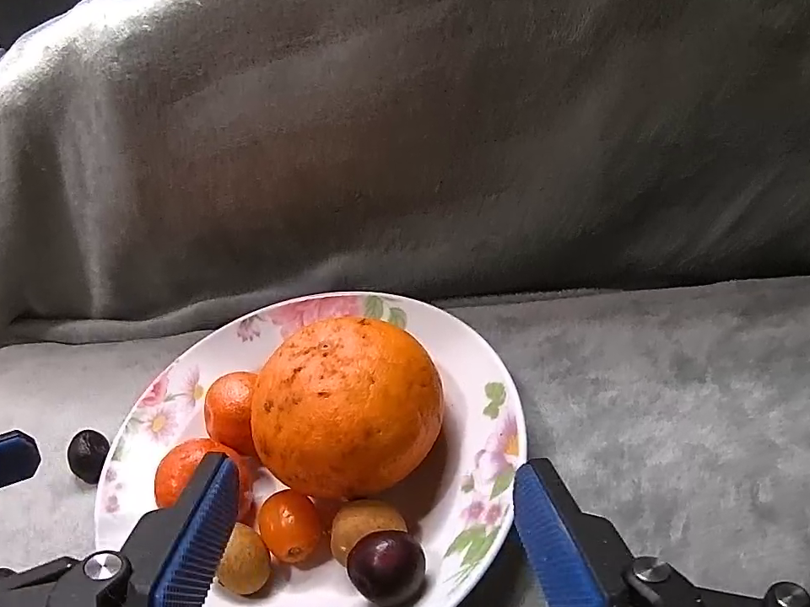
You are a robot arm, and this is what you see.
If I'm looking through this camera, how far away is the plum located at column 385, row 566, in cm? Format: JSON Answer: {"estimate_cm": 14.0}
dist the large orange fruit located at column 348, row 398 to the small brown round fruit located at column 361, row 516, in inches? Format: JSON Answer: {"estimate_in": 1.6}
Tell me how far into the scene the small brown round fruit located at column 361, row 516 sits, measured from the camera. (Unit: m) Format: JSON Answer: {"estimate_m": 0.164}
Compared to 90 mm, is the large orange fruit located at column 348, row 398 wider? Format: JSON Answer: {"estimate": false}
